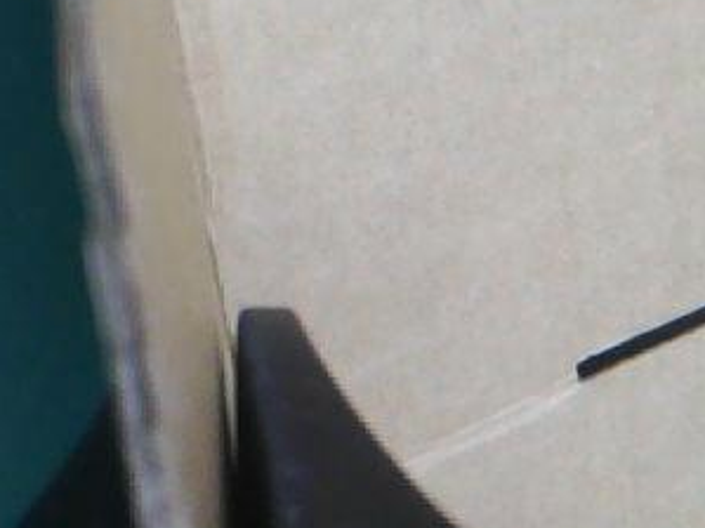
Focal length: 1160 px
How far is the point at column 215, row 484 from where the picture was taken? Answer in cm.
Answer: ~10.8 cm
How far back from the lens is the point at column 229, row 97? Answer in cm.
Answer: ~20.7 cm
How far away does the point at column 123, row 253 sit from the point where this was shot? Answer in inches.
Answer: ~8.6 in
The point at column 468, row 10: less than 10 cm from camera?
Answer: No
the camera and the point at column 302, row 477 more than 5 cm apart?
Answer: Yes
